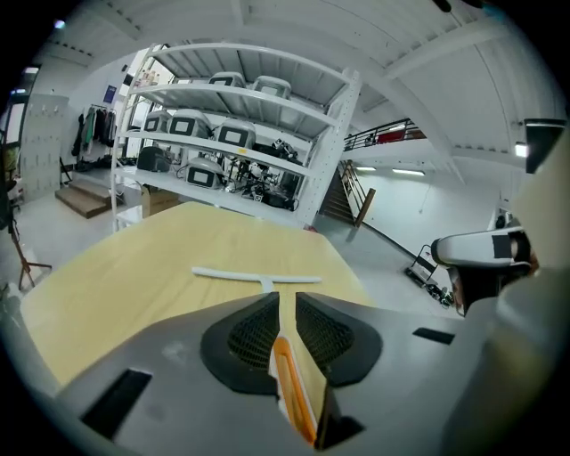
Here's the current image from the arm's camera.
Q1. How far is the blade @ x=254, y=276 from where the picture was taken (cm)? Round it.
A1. Depth: 22 cm.

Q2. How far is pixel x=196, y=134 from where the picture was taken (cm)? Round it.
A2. Depth: 81 cm.

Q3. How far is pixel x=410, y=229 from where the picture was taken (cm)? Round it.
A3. Depth: 347 cm.

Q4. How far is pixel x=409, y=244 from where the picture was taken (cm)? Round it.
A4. Depth: 342 cm.

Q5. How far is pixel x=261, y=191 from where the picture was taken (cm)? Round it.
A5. Depth: 122 cm.

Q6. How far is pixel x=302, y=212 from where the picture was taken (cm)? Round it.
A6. Depth: 112 cm.

